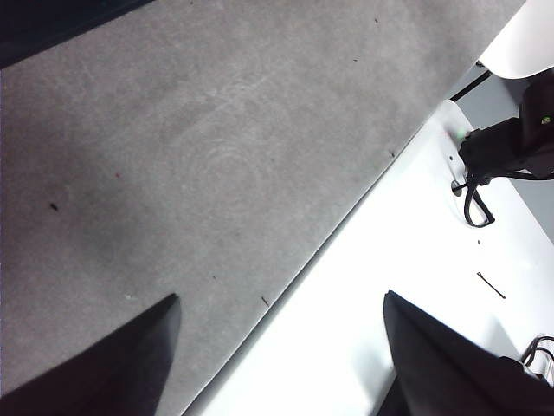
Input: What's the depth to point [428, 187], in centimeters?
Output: Somewhere near 44.2 centimeters.
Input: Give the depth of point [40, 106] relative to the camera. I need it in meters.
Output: Close to 0.248 meters.
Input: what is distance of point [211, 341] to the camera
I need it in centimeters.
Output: Roughly 27.6 centimeters from the viewpoint.
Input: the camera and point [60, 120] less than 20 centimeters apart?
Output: No.
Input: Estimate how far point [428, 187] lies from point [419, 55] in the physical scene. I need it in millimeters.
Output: Just about 171 millimeters.
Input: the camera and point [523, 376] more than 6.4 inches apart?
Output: No.
